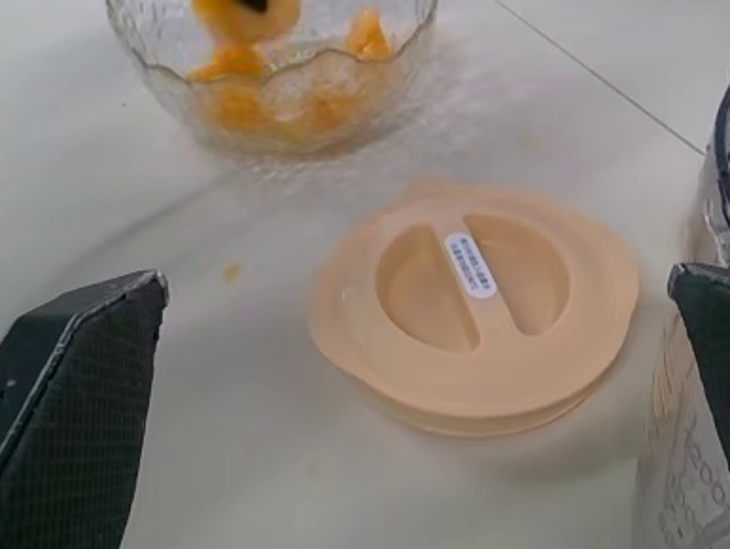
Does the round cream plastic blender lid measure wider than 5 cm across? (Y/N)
Y
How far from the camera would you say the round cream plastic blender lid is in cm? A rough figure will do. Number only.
30
